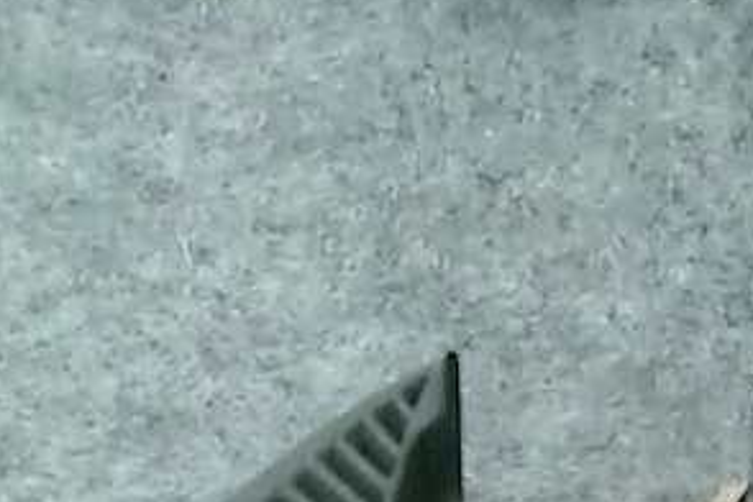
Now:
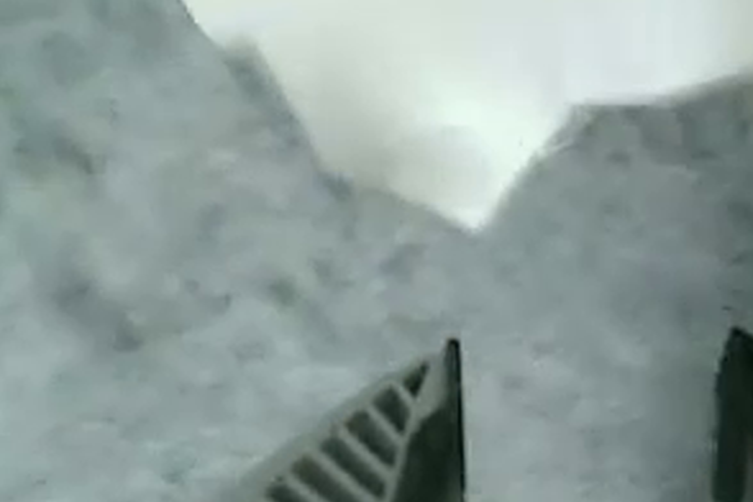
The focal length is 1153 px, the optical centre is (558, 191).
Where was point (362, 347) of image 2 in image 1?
[741, 106]
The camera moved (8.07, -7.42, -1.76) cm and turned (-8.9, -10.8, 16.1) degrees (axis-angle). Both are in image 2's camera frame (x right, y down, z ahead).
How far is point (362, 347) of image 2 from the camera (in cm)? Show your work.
In image 1: (741, 106)
Lens distortion: small
With the camera's turn undone = (741, 106) rotated by (8.9, 10.8, -16.1) degrees = (919, -168)
Parallax in x = 919 - 362 = 557 px
Pixels from centre = 919 - 558 = 361 px
Depth = (focal length * move right - pixels from centre * move ahead) / parallax = (1153 * 8.07 - 361 * (-1.76)) / 557 = (9304.71 - (-635.36)) / 557 = 9940.07 / 557 = 17.8 cm
